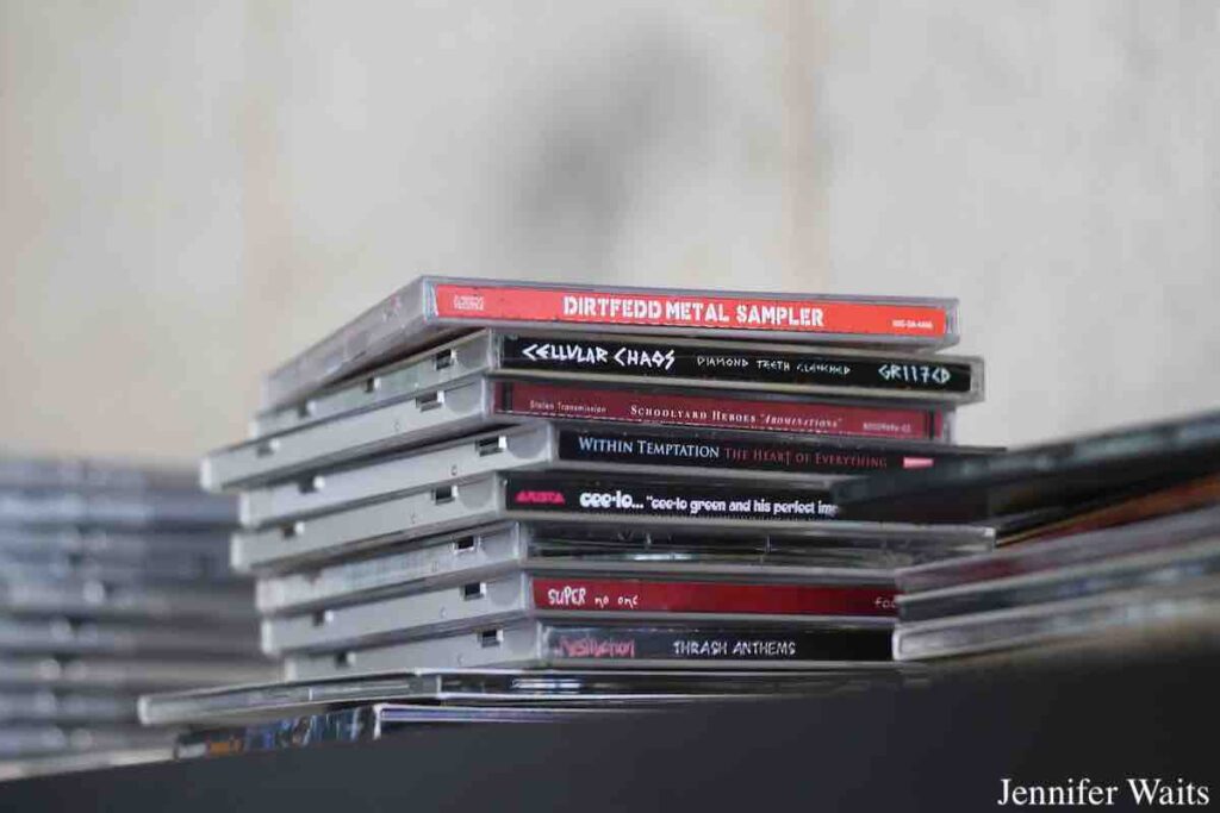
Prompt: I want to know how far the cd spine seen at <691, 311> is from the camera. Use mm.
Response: 715 millimeters.

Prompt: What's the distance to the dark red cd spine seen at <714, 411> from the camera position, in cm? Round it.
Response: 72 centimeters.

